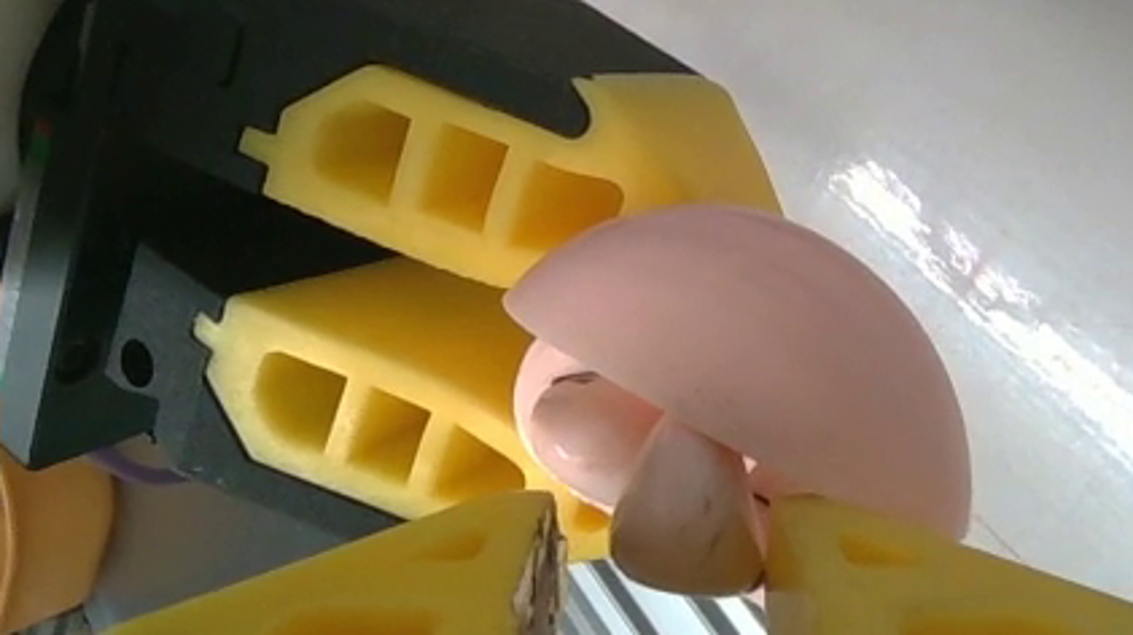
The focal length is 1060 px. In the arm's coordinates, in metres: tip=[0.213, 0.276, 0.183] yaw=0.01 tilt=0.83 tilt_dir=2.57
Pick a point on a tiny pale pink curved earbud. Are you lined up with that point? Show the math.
Tiny pale pink curved earbud: at (717, 364)
Spot straight below the gripper: (664, 539)
Error right in the image ≈ 0.005 m
Error up in the image ≈ 0.016 m
Image right, in the arm's axes = (cos(yaw), sin(yaw)) = (cos(0.01), sin(0.01)) = (1.000, 0.010)
Image up, in the arm's axes = (-sin(yaw), cos(yaw)) = (-0.010, 1.000)
Move = error right · image right + error up · image up = 0.005 · (1.000, 0.010) + 0.016 · (-0.010, 1.000) = (0.005, 0.016) m
Goal = tip + move = (0.213, 0.276) + (0.005, 0.016) = (0.218, 0.292) m
Length of the move = √(0.005² + 0.016²) = 0.017 m
Lined up (within 0.02 m)? 0.017 < 0.02, so yes
